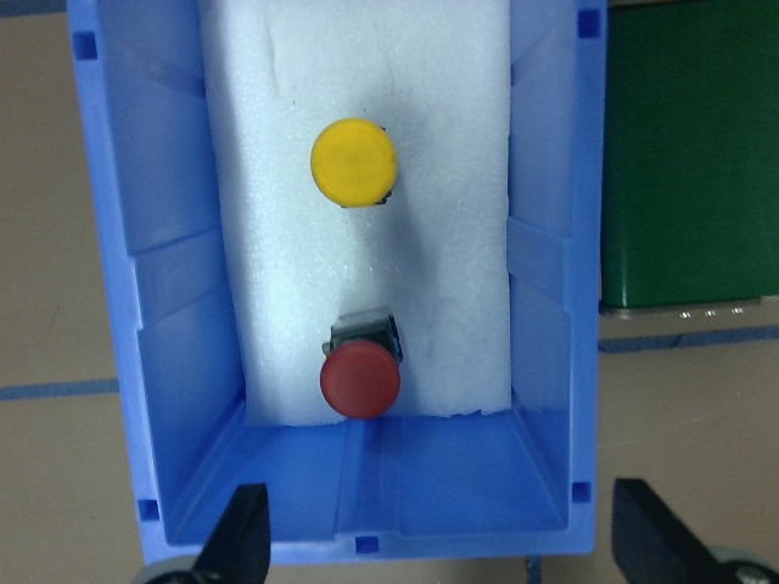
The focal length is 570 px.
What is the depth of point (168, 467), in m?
0.273
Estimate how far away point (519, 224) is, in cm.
29.7
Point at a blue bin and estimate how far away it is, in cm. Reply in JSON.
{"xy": [122, 304], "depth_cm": 23.8}
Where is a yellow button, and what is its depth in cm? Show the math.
Position in the image: (353, 163)
Opposite edges: (354, 118), (354, 207)
Size in pixels = 207 - 118 = 89 px
True size ≈ 3.7 cm
Depth = focal length * true size / size in pixels = 570 * 3.7 / 89 = 23.7 cm
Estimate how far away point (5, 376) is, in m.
0.398
